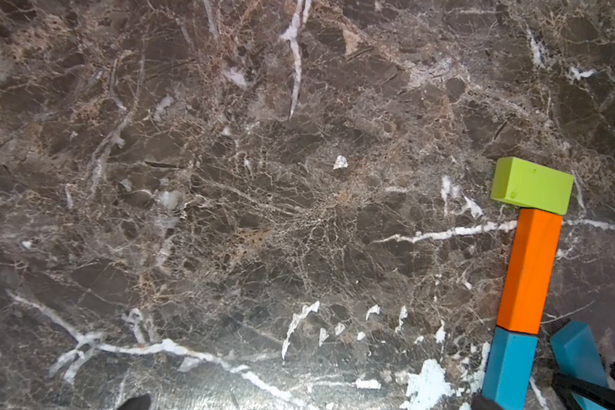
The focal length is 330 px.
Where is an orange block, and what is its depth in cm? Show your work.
Pixel: (539, 226)
Endpoints: (516, 331), (542, 210)
Size in the image = √((542 − 516)² + (331 − 210)²) = 124 px
True size ≈ 9.0 cm
Distance from the camera = focal length × true size ÷ size in the image = 330 × 9.0 ÷ 124 = 24.0 cm
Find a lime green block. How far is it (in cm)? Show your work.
Pixel: (529, 184)
Endpoints: (494, 176), (570, 195)
Size in the image = √((570 − 494)² + (195 − 176)²) = 78 px
True size ≈ 6.4 cm
Distance from the camera = focal length × true size ÷ size in the image = 330 × 6.4 ÷ 78 = 27.1 cm
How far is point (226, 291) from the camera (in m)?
0.21
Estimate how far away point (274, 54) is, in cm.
20.9
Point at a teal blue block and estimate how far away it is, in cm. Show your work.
Pixel: (513, 346)
Endpoints: (486, 369), (529, 378)
Size in the image = √((529 − 486)² + (378 − 369)²) = 44 px
True size ≈ 3.4 cm
Distance from the camera = focal length × true size ÷ size in the image = 330 × 3.4 ÷ 44 = 25.5 cm
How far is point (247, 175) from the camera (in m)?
0.21
